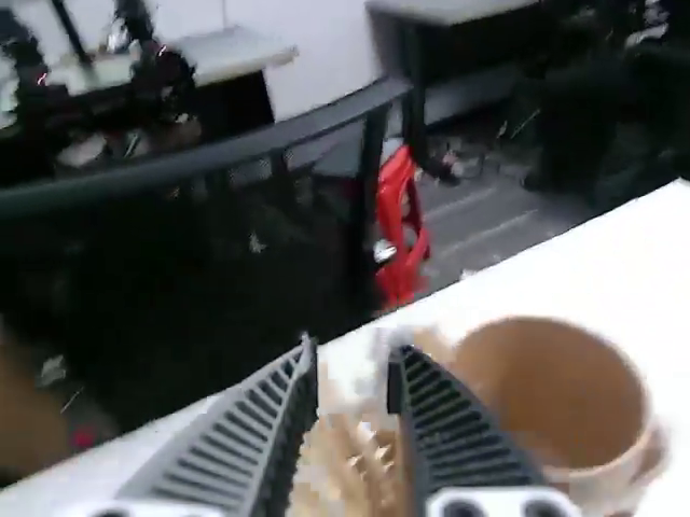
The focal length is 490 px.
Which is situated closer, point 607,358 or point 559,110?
point 607,358

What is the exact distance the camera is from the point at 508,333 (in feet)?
0.788

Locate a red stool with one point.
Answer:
[399,226]

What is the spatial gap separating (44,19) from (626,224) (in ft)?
6.021

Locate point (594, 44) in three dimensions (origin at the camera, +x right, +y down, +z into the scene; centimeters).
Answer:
(85.8, -74.4, 168.1)

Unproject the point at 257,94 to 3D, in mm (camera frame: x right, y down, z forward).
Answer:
(-307, -581, 1703)

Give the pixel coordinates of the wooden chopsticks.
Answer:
(345,464)

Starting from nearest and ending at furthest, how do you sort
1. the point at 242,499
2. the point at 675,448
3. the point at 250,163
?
the point at 242,499, the point at 675,448, the point at 250,163

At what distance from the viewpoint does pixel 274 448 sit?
9.2 cm

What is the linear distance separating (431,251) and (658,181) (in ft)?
2.657

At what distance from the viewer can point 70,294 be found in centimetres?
49.3

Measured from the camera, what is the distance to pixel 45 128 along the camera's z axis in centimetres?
104.1

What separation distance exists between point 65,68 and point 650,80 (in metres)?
1.651

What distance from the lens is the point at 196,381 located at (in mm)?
610

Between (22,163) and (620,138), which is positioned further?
(620,138)

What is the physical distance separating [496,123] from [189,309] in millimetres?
2449

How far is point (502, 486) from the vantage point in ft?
0.261

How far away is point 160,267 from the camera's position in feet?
1.617

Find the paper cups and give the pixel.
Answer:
(550,400)

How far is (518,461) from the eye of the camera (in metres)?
0.085
